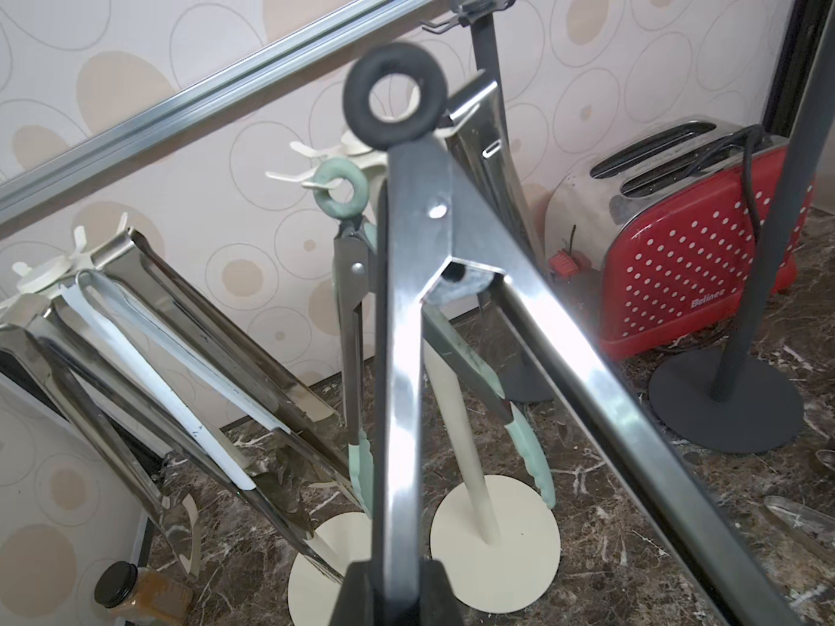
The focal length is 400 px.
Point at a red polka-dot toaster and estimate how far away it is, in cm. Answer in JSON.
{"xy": [655, 230], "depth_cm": 42.4}
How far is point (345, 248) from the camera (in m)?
0.173
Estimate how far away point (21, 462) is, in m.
0.541
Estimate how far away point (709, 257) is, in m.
0.455
